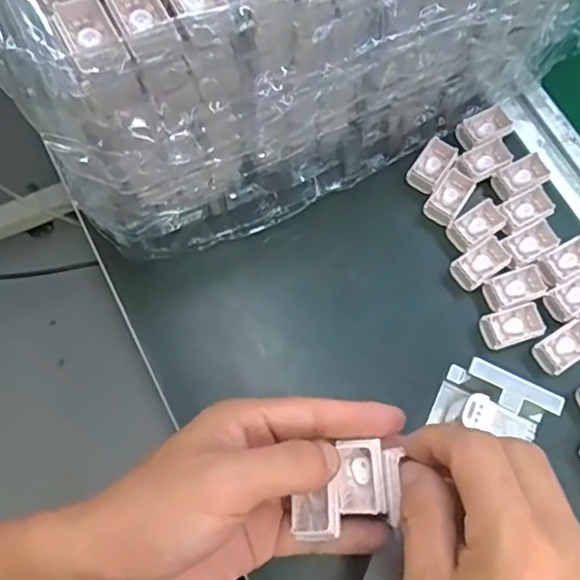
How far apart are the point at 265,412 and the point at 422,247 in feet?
0.56

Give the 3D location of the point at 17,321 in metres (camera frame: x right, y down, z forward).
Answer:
(-0.512, 0.059, 1.082)

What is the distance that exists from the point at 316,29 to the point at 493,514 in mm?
230

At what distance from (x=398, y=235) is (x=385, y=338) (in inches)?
2.75

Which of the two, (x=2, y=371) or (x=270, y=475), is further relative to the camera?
(x=2, y=371)

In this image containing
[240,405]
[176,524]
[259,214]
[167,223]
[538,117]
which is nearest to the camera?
[176,524]

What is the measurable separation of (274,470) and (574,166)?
1.020 feet

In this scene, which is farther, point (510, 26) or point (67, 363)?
point (67, 363)

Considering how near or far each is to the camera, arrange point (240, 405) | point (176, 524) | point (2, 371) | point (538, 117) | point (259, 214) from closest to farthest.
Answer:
1. point (176, 524)
2. point (240, 405)
3. point (259, 214)
4. point (538, 117)
5. point (2, 371)

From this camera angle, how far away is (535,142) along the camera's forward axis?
1.339 ft

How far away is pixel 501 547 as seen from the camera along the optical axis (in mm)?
198

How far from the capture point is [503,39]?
0.36 meters

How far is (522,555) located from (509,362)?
7.27 inches

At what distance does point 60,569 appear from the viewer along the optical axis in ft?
0.75

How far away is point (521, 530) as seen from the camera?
0.20 metres

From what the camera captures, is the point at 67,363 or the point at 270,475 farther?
the point at 67,363

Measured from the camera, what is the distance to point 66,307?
1.10m

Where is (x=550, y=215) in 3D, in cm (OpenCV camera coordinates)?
(17.5, -5.0, 38.5)

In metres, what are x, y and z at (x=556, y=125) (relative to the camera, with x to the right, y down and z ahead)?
(0.192, -0.119, 0.414)

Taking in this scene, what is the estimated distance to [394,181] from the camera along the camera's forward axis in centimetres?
39.2

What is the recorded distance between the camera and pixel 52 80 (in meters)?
0.23

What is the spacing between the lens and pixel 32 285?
1.05 meters

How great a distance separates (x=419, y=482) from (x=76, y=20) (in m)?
0.25
